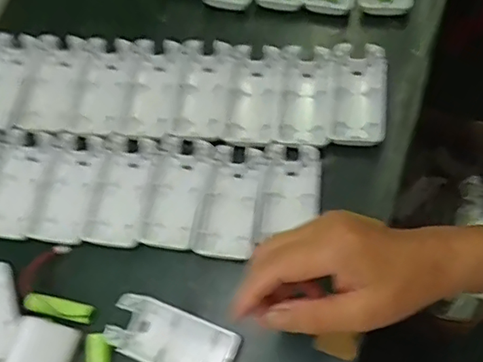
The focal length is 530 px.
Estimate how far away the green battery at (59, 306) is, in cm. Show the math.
Edges: (23, 299), (92, 315)
True size ≈ 5.6 cm
Size in the image = √((92 - 23)² + (315 - 299)²) = 71 px
Depth = focal length · true size / size in the image = 530 · 5.6 / 71 = 41.8 cm
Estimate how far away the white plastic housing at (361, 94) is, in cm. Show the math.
Edges: (366, 44), (357, 146)
True size ≈ 9.0 cm
Size in the image = √((366 - 357)² + (146 - 44)²) = 102 px
Depth = focal length · true size / size in the image = 530 · 9.0 / 102 = 46.8 cm
